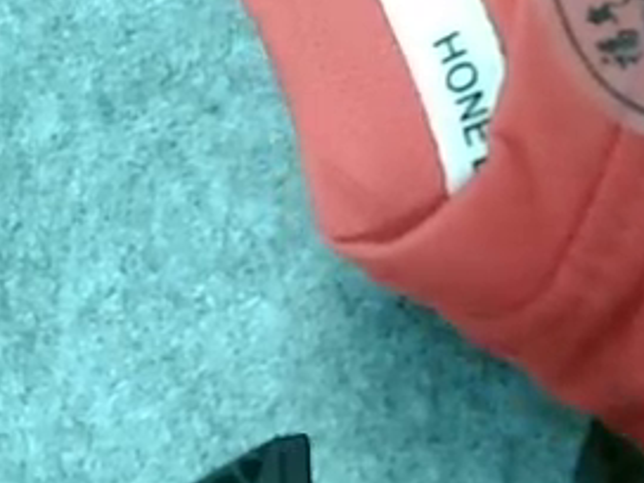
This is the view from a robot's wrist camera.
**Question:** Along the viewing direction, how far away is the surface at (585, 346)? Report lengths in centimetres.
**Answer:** 11.9

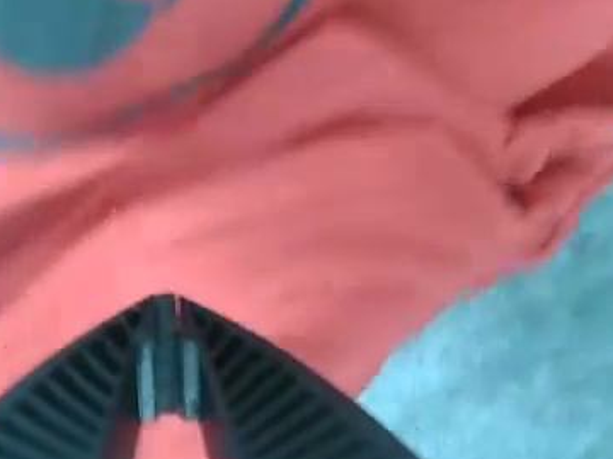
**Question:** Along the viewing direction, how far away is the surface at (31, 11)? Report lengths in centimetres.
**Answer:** 12.9

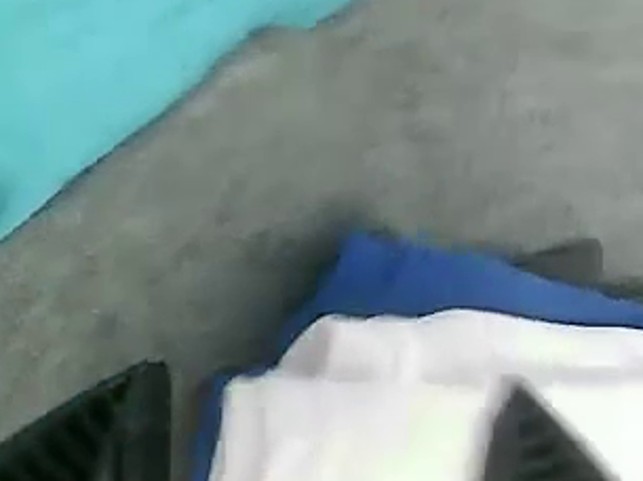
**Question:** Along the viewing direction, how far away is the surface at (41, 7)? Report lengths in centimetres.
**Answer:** 23.4

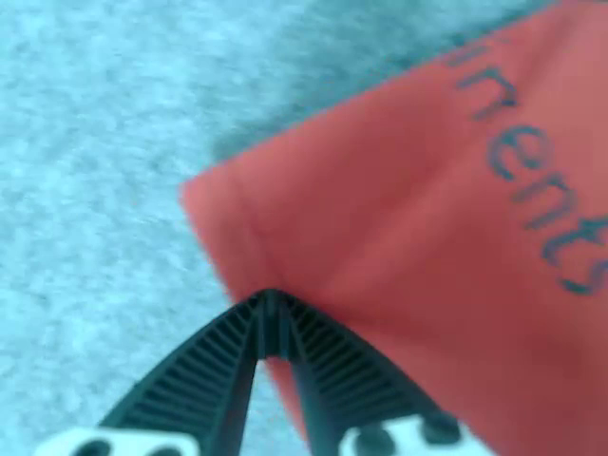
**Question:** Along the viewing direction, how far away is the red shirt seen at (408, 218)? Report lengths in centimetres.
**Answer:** 12.6

